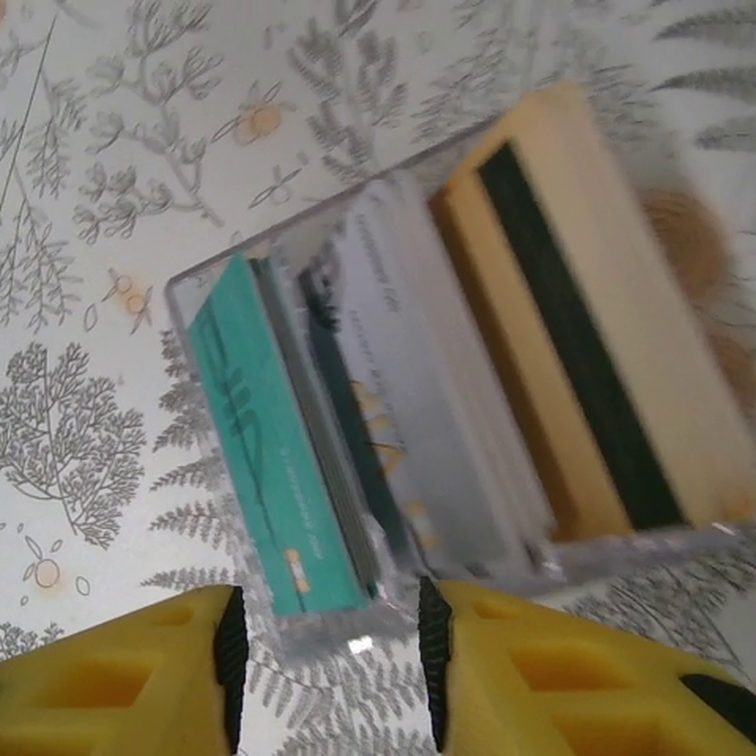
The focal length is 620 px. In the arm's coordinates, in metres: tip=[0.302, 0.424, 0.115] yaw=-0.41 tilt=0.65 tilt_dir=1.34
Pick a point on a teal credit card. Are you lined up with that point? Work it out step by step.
Teal credit card: pixel (274, 468)
Going straight down, the gripper lands at: (359, 576)
Gap right in the picture ~ -0.021 m
Gap up in the picture ~ 0.025 m
Picture right, in the arm's axes = (cos(yaw), sin(yaw)) = (cos(-0.41), sin(-0.41)) = (0.917, -0.399)
Picture up, in the arm's axes = (-sin(yaw), cos(yaw)) = (0.399, 0.917)
Move = gap right * picture right + gap up * picture up = -0.021 * (0.917, -0.399) + 0.025 * (0.399, 0.917) = (-0.009, 0.031) m
New position = tip + move = (0.302, 0.424) + (-0.009, 0.031) = (0.293, 0.455) m
Length of the move = sqrt((-0.009)**2 + 0.031**2) = 0.032 m
Lined up (within 0.02 m)? 0.032 >= 0.02, so no
